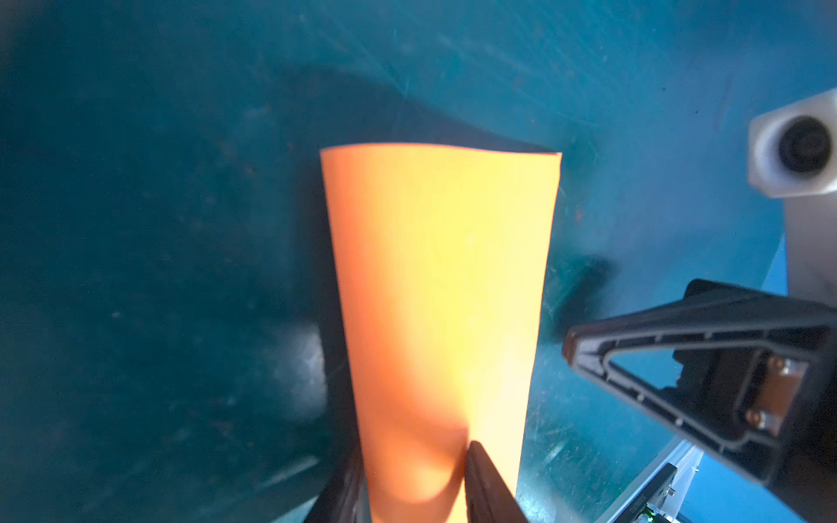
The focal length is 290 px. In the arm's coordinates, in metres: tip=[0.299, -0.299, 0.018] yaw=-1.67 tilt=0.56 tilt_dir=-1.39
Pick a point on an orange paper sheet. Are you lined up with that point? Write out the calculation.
Orange paper sheet: at (449, 364)
Where the gripper would land: (411, 450)
Offset right in the image ≈ 0.008 m
Offset up in the image ≈ 0.031 m
Image right, in the arm's axes = (cos(yaw), sin(yaw)) = (cos(-1.67), sin(-1.67)) = (-0.099, -0.995)
Image up, in the arm's axes = (-sin(yaw), cos(yaw)) = (0.995, -0.099)
Move = offset right × image right + offset up × image up = 0.008 × (-0.099, -0.995) + 0.031 × (0.995, -0.099) = (0.030, -0.011) m
Goal = tip + move = (0.299, -0.299) + (0.030, -0.011) = (0.329, -0.310) m
Distance to move = √(0.030² + (-0.011)²) = 0.032 m
Lined up (within 0.02 m)? 0.032 ≥ 0.02, so no
